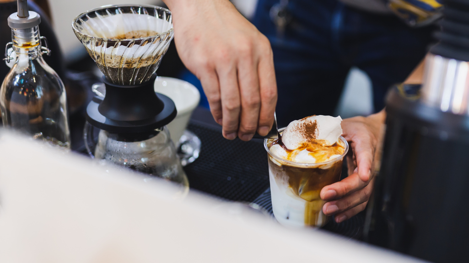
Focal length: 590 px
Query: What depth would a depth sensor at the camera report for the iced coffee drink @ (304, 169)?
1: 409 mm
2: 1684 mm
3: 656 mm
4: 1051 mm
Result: 3
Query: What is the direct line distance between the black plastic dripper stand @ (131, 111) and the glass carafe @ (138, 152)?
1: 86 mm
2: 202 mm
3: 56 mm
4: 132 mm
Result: 3
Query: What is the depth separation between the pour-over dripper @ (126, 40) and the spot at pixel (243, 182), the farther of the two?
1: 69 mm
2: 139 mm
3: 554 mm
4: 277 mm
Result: 2
